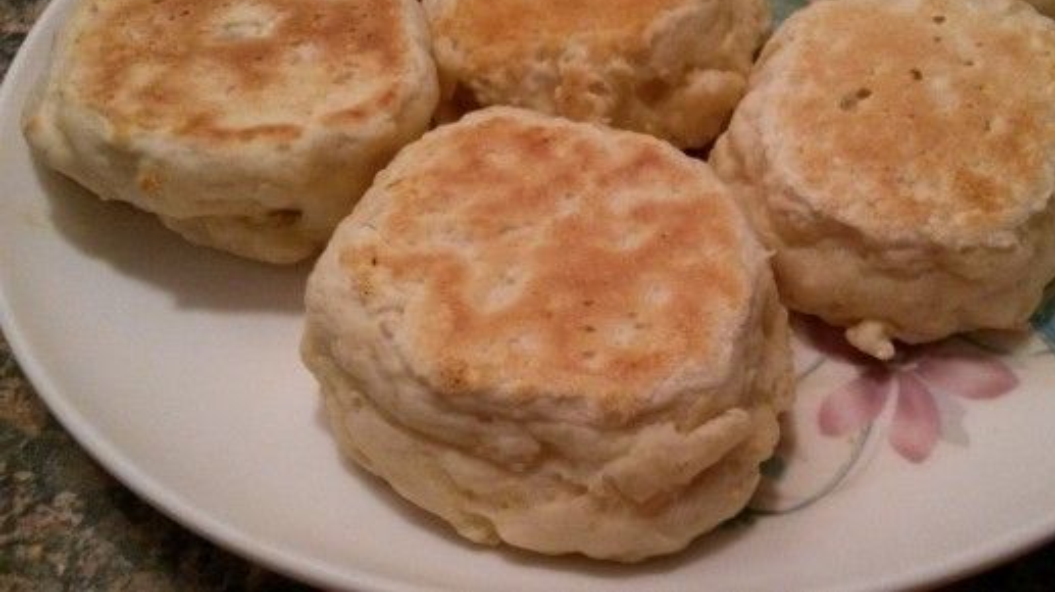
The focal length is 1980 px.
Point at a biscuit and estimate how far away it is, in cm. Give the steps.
Pixel: (551, 337)
Edge pixels: (335, 235), (776, 439)
Apparent size = √((776 − 335)² + (439 − 235)²) = 486 px
Actual size ≈ 7.3 cm
Depth = focal length × actual size ÷ apparent size = 1980 × 7.3 ÷ 486 = 29.7 cm
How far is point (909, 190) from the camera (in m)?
0.317
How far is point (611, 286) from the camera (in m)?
0.300
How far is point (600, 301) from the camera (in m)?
0.298
